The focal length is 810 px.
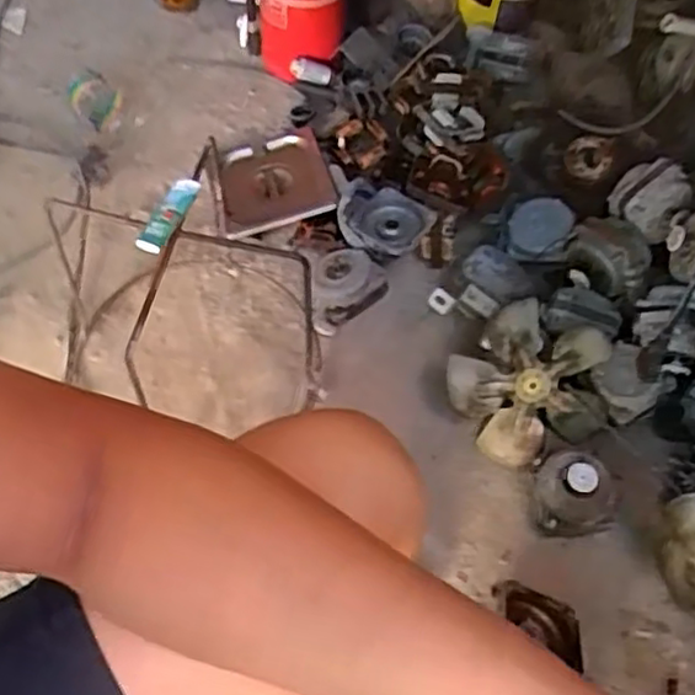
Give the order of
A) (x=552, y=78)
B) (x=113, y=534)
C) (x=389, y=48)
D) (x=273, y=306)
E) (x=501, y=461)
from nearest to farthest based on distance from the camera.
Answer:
(x=113, y=534) < (x=501, y=461) < (x=273, y=306) < (x=552, y=78) < (x=389, y=48)

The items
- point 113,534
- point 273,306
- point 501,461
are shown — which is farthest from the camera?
point 273,306

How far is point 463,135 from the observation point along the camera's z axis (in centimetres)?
101.2

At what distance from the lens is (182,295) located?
98.7 cm

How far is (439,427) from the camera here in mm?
908

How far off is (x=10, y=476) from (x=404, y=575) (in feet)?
0.490

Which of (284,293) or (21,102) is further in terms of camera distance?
(21,102)

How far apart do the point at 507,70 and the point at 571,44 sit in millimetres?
114

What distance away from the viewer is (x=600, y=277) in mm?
924

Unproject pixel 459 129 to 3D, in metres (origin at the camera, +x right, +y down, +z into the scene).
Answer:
(0.140, -0.273, 0.996)

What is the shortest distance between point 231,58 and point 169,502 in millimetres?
1030

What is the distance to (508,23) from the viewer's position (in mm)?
1226

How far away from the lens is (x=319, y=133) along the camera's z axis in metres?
1.149

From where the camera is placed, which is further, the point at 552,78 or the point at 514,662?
the point at 552,78

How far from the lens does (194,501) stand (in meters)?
0.311

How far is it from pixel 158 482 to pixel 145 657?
9.5cm

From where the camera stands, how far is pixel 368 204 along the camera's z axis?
1.006 metres

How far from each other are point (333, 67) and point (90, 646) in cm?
94.2

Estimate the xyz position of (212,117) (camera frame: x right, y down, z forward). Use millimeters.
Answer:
(-197, -334, 1155)

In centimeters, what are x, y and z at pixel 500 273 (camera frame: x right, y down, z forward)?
(17.9, -8.7, 94.4)

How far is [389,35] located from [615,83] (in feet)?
1.174

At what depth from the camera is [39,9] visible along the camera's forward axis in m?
1.208

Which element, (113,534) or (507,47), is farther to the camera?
(507,47)
